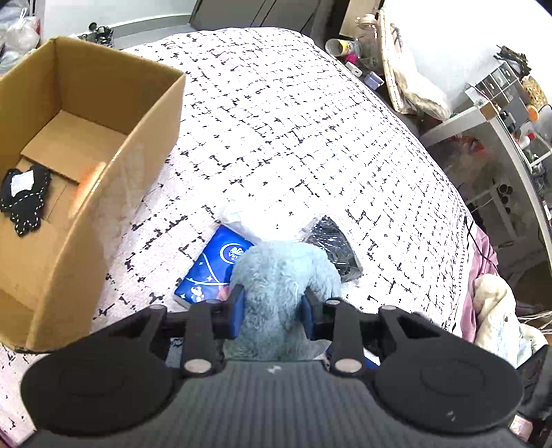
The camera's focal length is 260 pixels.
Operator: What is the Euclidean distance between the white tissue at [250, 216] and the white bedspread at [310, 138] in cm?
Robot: about 18.0 cm
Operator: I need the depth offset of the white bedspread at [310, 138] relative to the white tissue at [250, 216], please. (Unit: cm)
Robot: about 12.6 cm
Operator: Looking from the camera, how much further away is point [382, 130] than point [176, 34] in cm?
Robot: about 13.9 cm
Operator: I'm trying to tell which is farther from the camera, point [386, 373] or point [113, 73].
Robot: point [113, 73]
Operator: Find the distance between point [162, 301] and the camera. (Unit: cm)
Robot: about 17.6 cm
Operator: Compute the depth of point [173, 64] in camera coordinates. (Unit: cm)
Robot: about 27.5 cm
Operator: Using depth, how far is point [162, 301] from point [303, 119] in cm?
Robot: about 29.2 cm
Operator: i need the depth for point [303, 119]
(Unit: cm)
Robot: about 33.5 cm
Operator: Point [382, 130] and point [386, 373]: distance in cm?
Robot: about 49.2 cm
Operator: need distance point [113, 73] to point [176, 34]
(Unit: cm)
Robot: about 25.2 cm
